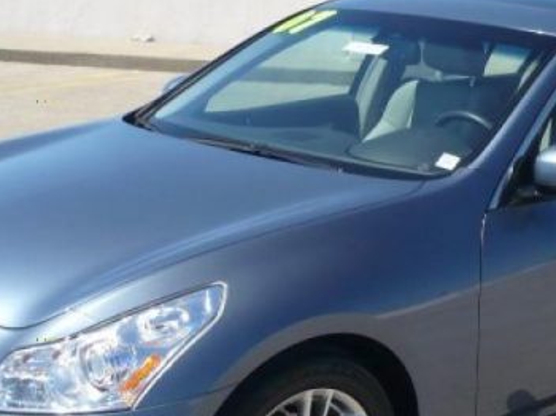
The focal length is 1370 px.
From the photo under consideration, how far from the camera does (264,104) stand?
15.9ft

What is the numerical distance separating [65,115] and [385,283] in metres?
8.75

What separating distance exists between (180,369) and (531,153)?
148 centimetres

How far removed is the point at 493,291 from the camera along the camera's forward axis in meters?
3.99

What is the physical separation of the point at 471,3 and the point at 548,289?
1.30 metres

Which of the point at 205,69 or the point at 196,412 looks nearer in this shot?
the point at 196,412

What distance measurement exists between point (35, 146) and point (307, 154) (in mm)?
995

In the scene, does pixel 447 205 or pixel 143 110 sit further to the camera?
pixel 143 110

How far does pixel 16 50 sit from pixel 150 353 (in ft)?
44.5

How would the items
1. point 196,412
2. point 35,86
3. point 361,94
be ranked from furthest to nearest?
point 35,86
point 361,94
point 196,412

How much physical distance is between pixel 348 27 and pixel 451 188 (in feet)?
3.95

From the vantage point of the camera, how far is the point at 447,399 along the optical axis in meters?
3.94

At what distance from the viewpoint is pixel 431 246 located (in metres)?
3.89

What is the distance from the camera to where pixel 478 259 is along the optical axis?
3971 mm

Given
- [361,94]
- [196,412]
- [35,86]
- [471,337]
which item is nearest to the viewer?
[196,412]

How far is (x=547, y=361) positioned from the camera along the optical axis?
166 inches

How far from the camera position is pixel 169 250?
11.8 feet

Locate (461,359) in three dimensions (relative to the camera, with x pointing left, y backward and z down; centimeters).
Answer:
(-53, -393, 44)

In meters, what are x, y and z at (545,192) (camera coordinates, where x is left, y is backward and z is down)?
(-0.82, -4.16, -0.05)

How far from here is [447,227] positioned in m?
3.95

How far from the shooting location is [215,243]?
3627mm

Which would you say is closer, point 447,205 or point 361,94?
point 447,205

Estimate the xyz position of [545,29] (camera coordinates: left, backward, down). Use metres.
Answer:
(-0.91, -4.63, -0.61)
